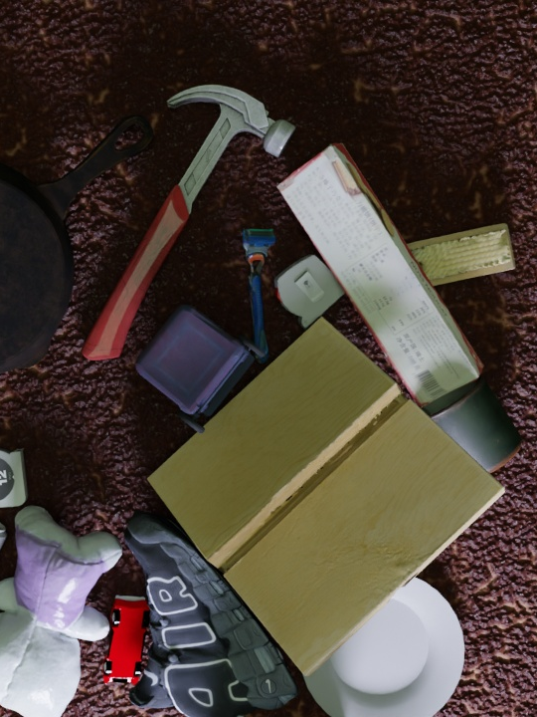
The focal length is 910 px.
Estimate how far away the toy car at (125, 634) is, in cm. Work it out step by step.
Edges: (132, 596), (121, 682)
True span across the line of sight ≈ 9.2 cm
Span in the image = √((132 − 121)² + (682 − 596)²) = 87 px
Depth = focal length × true span ÷ span in the image = 910 × 9.2 ÷ 87 = 96.2 cm
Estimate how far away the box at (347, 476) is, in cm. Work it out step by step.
Edges: (224, 578), (413, 401)
True span across the line of sight ≈ 25.0 cm
Span in the image = √((413 − 224)² + (578 − 401)²) = 259 px
Depth = focal length × true span ÷ span in the image = 910 × 25.0 ÷ 259 = 87.8 cm
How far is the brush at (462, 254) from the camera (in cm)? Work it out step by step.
Edges: (415, 261), (511, 240)
True span across the line of sight ≈ 10.1 cm
Span in the image = √((511 − 415)² + (261 − 240)²) = 98 px
Depth = focal length × true span ÷ span in the image = 910 × 10.1 ÷ 98 = 93.8 cm
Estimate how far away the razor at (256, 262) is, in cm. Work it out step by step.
Edges: (260, 228), (260, 363)
True span across the line of sight ≈ 14.1 cm
Span in the image = 363 − 228 = 135 px
Depth = focal length × true span ÷ span in the image = 910 × 14.1 ÷ 135 = 95.0 cm
